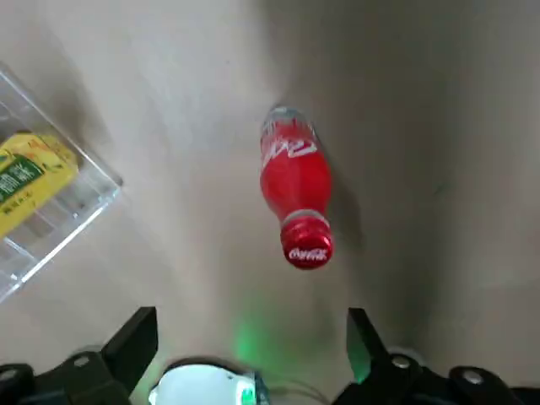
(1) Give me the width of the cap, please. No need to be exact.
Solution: 3 centimeters
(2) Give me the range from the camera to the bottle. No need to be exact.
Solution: 22 centimeters
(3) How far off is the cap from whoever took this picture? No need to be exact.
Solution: 18 centimeters
